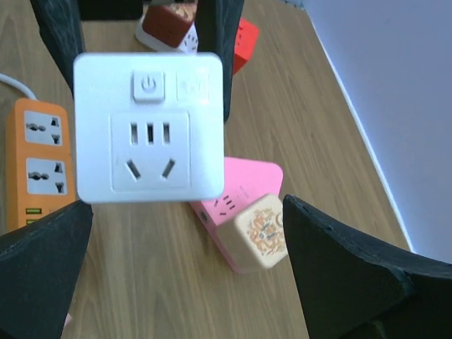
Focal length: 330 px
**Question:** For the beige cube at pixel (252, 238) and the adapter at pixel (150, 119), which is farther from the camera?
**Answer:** The beige cube

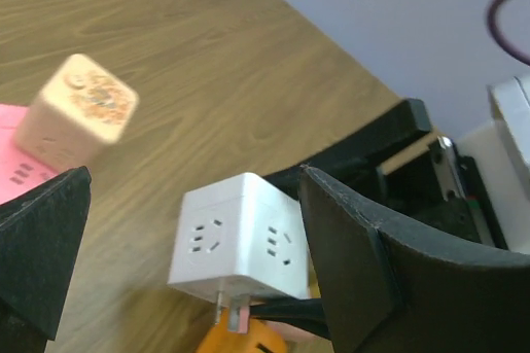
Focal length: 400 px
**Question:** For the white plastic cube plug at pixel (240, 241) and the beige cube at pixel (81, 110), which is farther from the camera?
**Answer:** The beige cube

